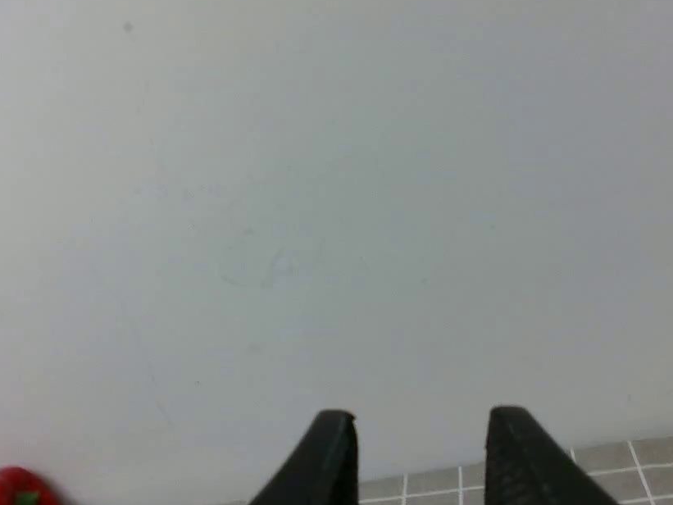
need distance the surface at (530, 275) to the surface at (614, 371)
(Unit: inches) Approx. 4.4 in.
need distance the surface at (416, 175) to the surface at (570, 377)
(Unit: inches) Approx. 8.4 in.
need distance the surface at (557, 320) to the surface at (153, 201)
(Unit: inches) Approx. 13.2 in.
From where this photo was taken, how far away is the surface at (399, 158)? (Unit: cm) Approx. 55.9 cm.
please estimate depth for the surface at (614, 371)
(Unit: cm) Approx. 59.6 cm.
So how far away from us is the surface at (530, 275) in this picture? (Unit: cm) Approx. 57.8 cm.
